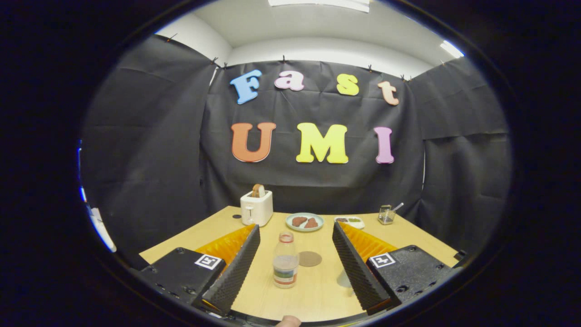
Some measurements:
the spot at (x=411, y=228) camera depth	533 mm
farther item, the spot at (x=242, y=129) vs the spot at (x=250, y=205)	the spot at (x=242, y=129)
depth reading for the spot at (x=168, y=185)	678 mm
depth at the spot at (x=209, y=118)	935 mm
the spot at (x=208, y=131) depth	939 mm
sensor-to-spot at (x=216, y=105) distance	951 mm
